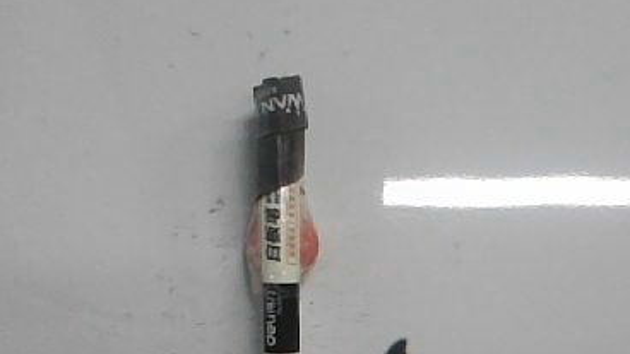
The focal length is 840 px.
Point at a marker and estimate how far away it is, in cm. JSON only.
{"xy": [279, 228], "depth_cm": 32.2}
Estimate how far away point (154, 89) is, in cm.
34.2
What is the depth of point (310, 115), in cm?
34.6
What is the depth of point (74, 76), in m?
0.34
